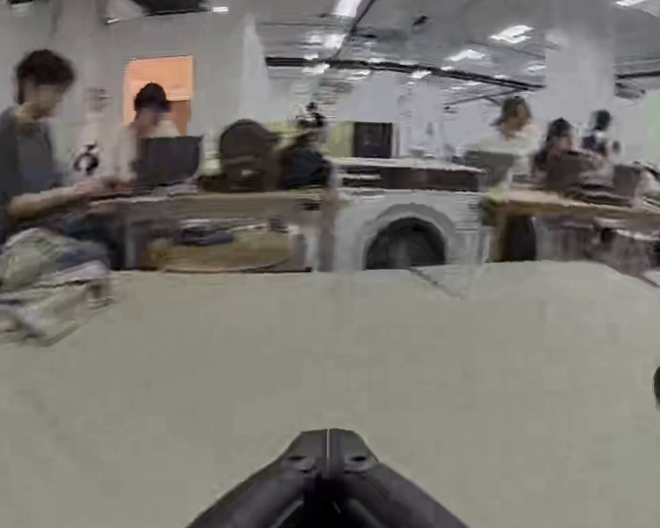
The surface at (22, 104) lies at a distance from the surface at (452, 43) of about 8737 mm.
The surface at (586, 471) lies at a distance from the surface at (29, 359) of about 816 mm.
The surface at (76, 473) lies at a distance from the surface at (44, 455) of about 55 mm.
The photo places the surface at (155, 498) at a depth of 329 mm.
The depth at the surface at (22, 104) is 1186 mm.
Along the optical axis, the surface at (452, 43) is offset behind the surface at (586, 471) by 7340 mm.
